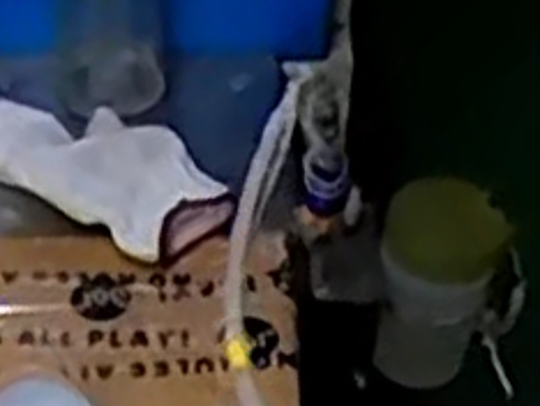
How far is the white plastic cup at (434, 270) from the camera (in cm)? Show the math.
Edges: (459, 179), (414, 390)
True size ≈ 13.8 cm
Size in the image = √((459 − 414)² + (390 − 179)²) = 216 px
Focal length ≈ 1480 px
Depth = focal length × true size ÷ size in the image = 1480 × 13.8 ÷ 216 = 94.6 cm
